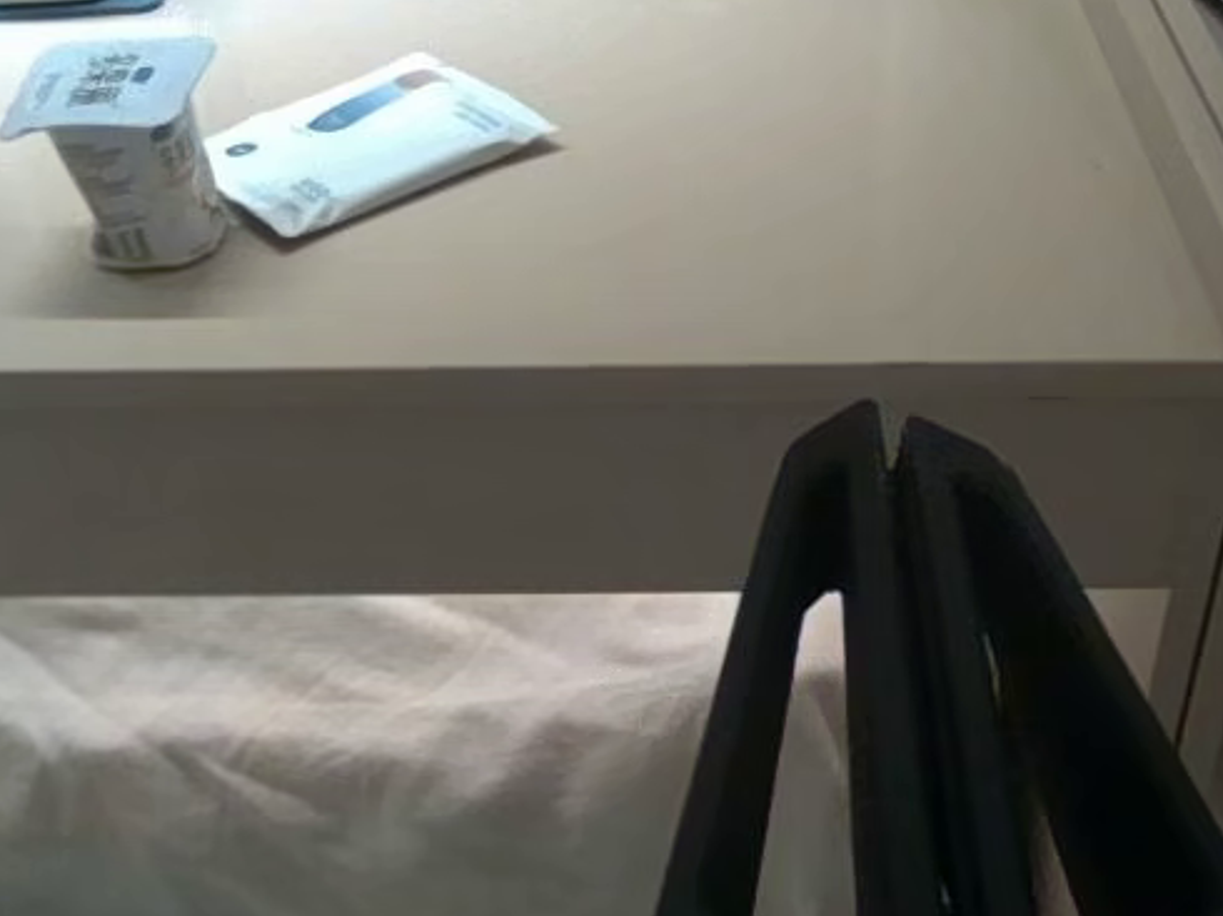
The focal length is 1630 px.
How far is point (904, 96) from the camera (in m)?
0.667
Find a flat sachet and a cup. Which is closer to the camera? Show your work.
Flat sachet: at (375, 141), depth ≈ 62.2 cm
Cup: at (118, 148), depth ≈ 52.6 cm
Compare the depths: 52.6 < 62.2
Closer: cup
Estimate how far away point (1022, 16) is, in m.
0.732
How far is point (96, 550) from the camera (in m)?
0.560
